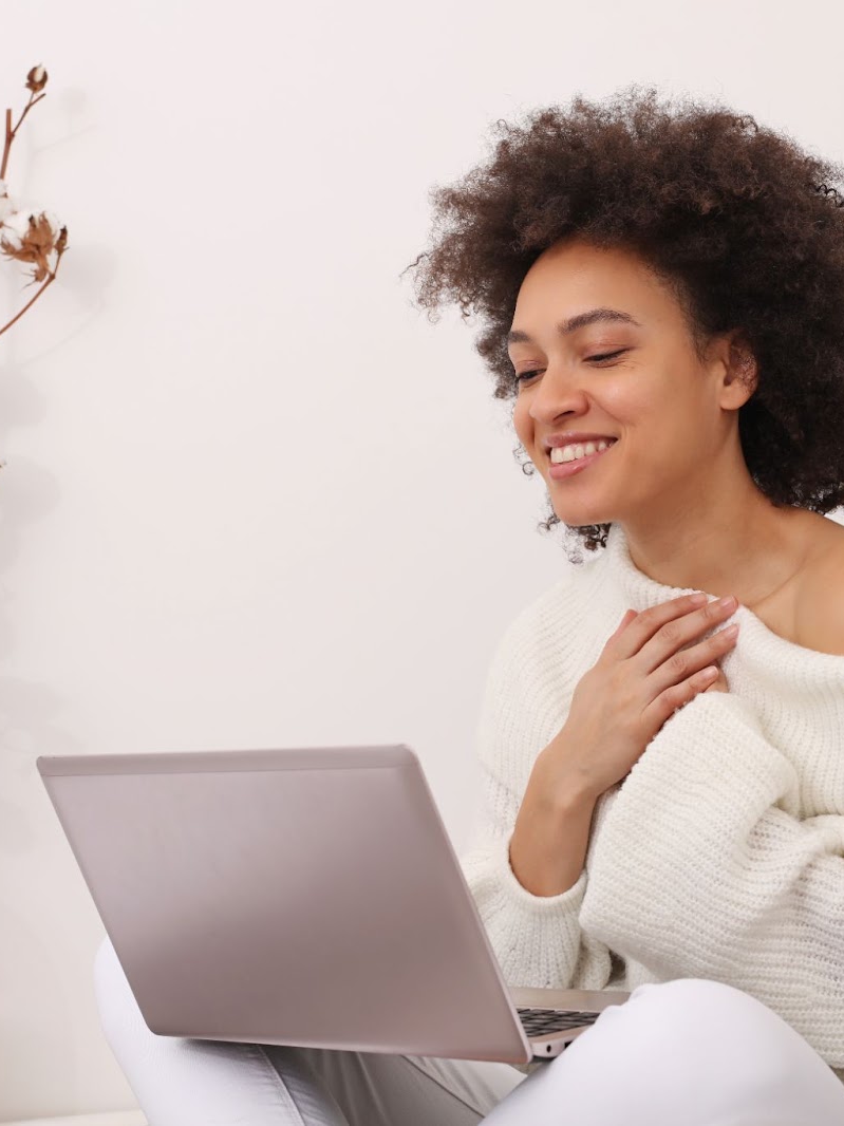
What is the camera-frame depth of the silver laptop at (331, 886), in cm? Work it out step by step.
Edge pixels: (40, 759), (625, 997)
Physical size across the view ≈ 39.0 cm
Size in the image = √((625 - 40)² + (997 - 759)²) = 632 px
Focal length ≈ 1630 px
Depth = focal length × physical size / size in the image = 1630 × 39.0 / 632 = 100.6 cm
